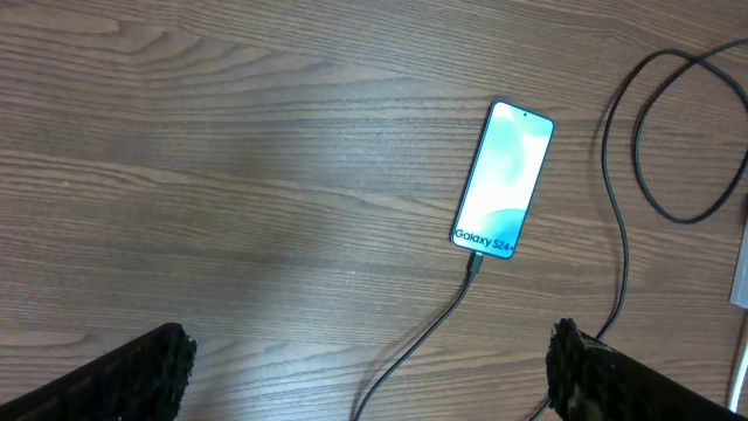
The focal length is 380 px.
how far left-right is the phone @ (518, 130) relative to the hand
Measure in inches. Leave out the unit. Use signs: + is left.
-5.9
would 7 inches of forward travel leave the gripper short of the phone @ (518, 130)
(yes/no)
Yes
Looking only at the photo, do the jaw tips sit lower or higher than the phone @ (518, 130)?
Lower
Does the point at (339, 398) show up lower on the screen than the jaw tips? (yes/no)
Yes
